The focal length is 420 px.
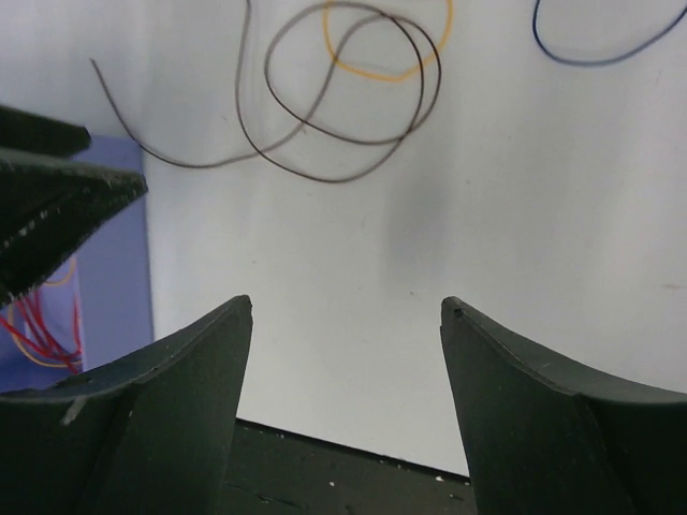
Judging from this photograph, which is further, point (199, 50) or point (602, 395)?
point (199, 50)

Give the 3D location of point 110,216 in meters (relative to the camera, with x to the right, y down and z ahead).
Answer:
(-0.118, -0.022, 0.207)

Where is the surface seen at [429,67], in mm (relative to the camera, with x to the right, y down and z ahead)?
(56, -132, 286)

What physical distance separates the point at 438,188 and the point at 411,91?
0.07m

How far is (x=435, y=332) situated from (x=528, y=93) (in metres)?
0.17

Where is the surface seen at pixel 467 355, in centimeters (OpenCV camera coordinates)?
(3.3, 2.7, 11.6)

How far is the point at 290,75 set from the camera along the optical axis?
1.035 feet

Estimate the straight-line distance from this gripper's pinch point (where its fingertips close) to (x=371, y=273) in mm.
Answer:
170

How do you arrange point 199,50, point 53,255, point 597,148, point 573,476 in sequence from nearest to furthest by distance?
point 573,476 < point 53,255 < point 597,148 < point 199,50

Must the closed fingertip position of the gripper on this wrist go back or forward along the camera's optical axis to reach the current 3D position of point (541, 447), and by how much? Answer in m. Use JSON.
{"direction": "back", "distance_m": 0.078}

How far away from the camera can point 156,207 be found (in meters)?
0.37

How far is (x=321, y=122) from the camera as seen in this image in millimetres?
313

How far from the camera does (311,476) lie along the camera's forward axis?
0.35 meters

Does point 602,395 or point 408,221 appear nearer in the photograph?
point 602,395

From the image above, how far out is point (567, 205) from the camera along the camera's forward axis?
273 mm

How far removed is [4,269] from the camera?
0.18 meters

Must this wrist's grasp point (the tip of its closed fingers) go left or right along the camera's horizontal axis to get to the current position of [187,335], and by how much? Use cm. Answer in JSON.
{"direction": "left", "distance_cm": 3.9}

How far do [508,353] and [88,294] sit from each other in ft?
1.05

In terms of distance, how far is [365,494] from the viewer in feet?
1.12

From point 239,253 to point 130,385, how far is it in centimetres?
28.1

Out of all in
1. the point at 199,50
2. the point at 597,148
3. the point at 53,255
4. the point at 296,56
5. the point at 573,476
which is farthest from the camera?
the point at 199,50

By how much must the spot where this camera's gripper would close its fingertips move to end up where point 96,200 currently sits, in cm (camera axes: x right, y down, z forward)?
(-11.8, -4.5, 4.8)

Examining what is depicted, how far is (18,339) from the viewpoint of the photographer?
1.357ft

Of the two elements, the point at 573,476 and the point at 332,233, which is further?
the point at 332,233

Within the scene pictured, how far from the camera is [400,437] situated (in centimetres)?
32.9

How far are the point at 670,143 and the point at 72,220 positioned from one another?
1.095 ft

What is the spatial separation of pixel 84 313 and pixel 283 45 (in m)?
0.25
